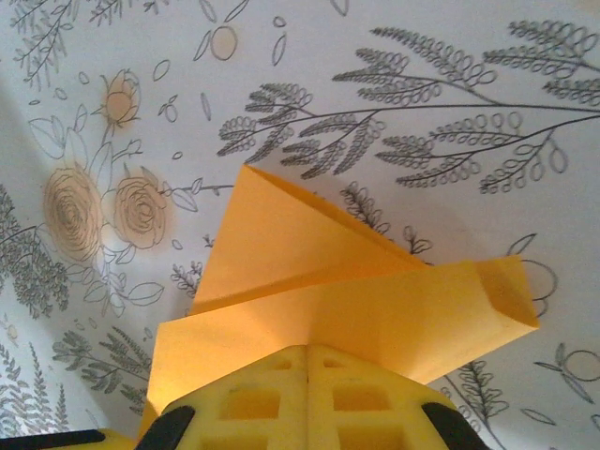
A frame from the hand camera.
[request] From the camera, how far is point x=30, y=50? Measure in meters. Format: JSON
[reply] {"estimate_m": 0.145}
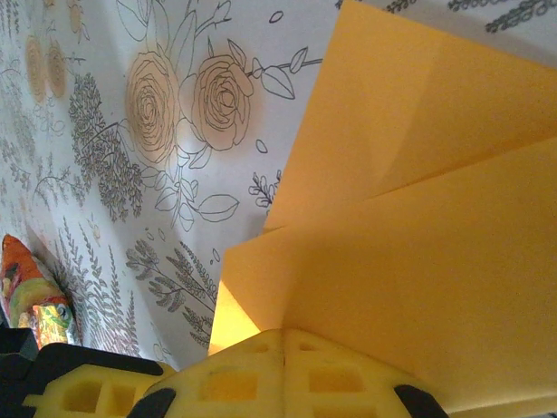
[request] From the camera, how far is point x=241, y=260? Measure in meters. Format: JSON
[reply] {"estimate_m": 0.096}
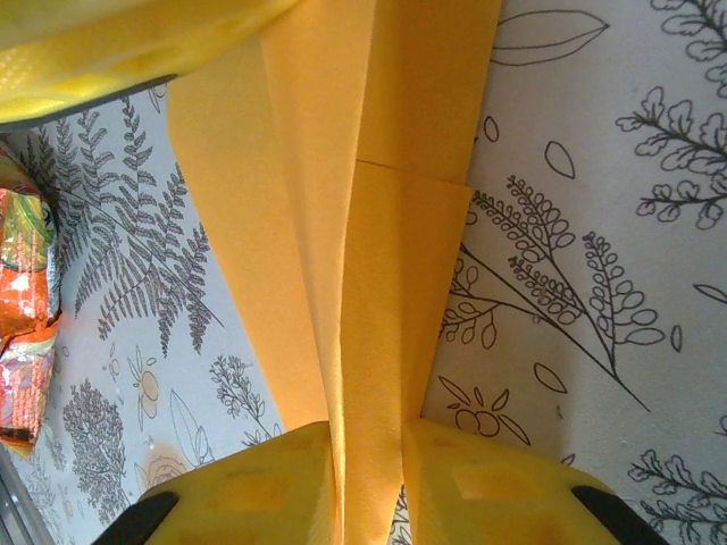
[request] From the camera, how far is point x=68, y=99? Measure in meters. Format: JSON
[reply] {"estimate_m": 0.068}
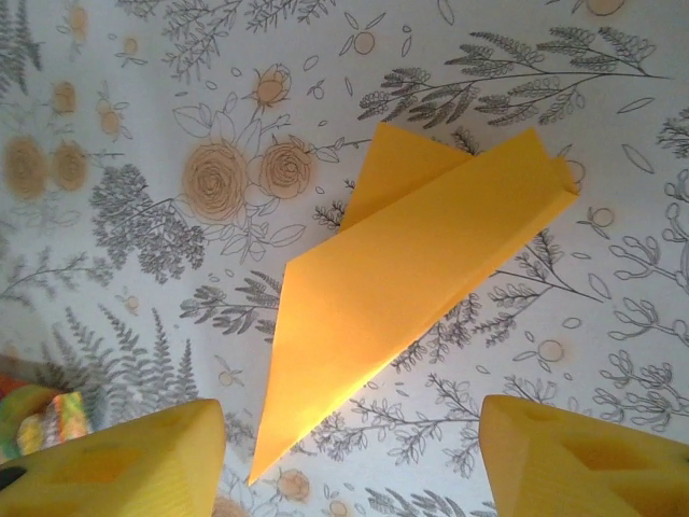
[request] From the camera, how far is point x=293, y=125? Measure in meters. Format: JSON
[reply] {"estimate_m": 0.195}
